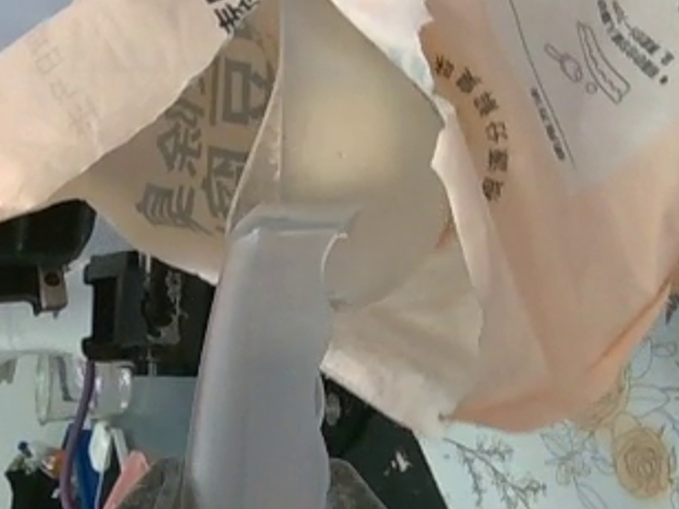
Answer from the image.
Looking at this photo, what's the depth of the spot at <203, 201>? [inches] Round it.
11 inches
Not the pixel distance, the real one: how far is the spot at <468, 95> from the spot at <203, 201>? [inches] Round it.
4 inches
Tell me which of the spot at <464, 1> and the spot at <547, 466> sits nearer to the lens.
the spot at <464, 1>
What's the z-distance of the spot at <243, 102> from the camera? [inches] Round it.
11 inches
As seen in the photo, which lies farther from the camera: the spot at <503, 329> or the spot at <353, 80>?
the spot at <353, 80>
Please tell me the depth of the spot at <468, 95> as seen from the camera. [inches] Round it.
8 inches
